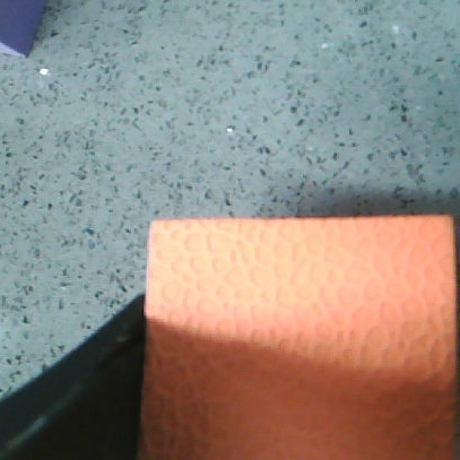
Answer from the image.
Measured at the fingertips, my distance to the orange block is 2.7cm.
